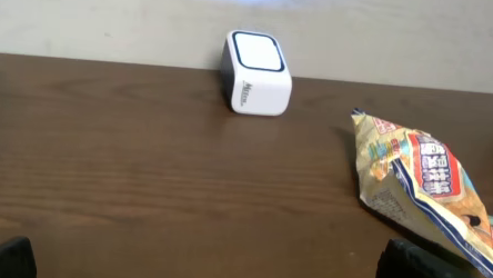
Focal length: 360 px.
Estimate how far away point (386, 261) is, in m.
0.09
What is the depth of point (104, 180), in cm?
36.0
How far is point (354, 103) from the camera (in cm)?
64.4
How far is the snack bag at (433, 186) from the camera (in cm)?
36.4
